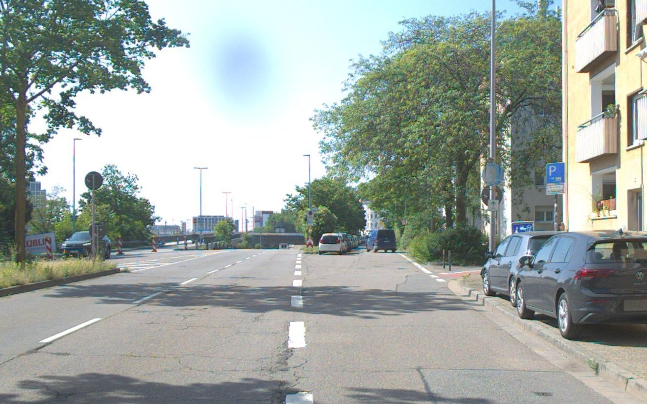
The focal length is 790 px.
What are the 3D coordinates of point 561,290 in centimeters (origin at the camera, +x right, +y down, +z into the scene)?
(340, 120, 1107)

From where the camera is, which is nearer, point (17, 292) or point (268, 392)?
point (268, 392)

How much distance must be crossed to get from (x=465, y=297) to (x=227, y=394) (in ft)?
38.7

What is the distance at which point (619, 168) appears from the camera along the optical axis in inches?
867

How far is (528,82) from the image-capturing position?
135 ft

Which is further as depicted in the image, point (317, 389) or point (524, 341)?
point (524, 341)

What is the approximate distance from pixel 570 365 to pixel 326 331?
4108 mm

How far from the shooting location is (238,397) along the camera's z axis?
7473 millimetres

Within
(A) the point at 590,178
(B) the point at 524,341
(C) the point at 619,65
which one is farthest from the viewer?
(A) the point at 590,178

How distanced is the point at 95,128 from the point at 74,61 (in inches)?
134

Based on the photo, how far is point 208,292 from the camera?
19.9 m

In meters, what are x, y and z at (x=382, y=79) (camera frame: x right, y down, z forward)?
(3.24, -6.41, 43.50)

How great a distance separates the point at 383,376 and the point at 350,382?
58 cm

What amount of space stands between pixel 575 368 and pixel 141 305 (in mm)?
9833

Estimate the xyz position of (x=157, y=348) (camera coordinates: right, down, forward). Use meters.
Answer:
(-2.17, 1.84, 10.51)

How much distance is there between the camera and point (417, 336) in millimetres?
11873

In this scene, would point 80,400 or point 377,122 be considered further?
point 377,122

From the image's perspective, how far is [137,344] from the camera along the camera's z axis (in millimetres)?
11003

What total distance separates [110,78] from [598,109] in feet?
48.5

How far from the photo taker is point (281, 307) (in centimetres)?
1619

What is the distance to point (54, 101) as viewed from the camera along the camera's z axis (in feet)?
83.5

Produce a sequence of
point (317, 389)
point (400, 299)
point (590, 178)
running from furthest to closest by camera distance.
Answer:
1. point (590, 178)
2. point (400, 299)
3. point (317, 389)

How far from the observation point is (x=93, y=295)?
18703 millimetres
